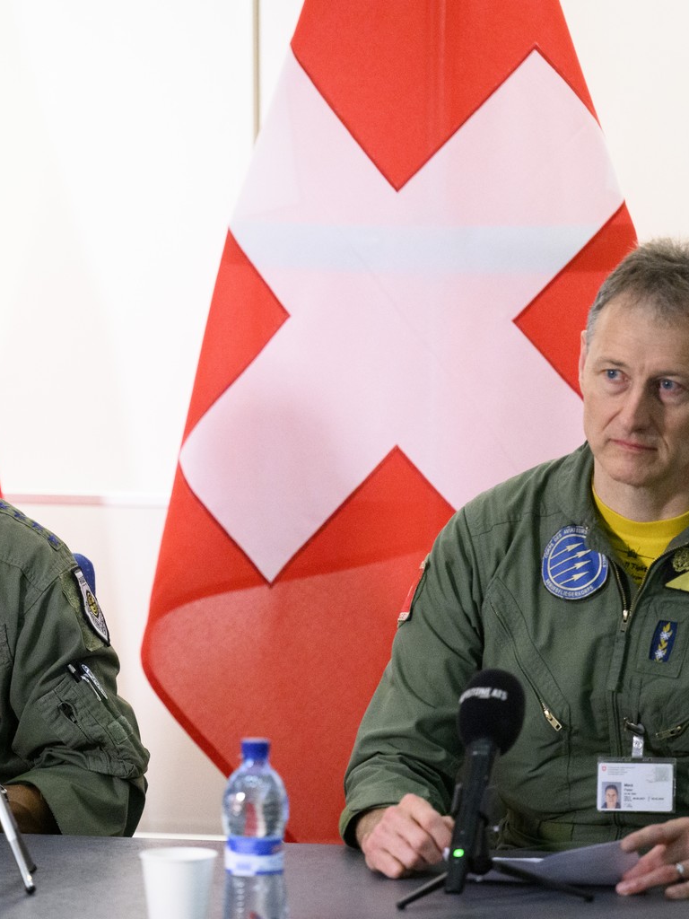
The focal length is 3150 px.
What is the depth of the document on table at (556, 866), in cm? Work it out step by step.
Opposite edges: (474, 877), (626, 872)
Real size parallel to the image plane ≈ 15.8 cm
Size in pixels = √((626 - 474)² + (877 - 872)²) = 152 px
Depth = focal length · real size / size in pixels = 3150 · 15.8 / 152 = 327.4 cm
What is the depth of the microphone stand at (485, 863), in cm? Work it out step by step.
Opposite edges: (395, 905), (593, 897)
Real size parallel to the image plane ≈ 20.2 cm
Size in pixels = √((593 - 395)² + (905 - 897)²) = 198 px
Depth = focal length · real size / size in pixels = 3150 · 20.2 / 198 = 321.4 cm
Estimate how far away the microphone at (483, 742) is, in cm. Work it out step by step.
Opposite edges: (494, 669), (479, 874)
Real size parallel to the image plane ≈ 20.8 cm
Size in pixels = √((494 - 479)² + (874 - 669)²) = 206 px
Depth = focal length · real size / size in pixels = 3150 · 20.8 / 206 = 318.1 cm
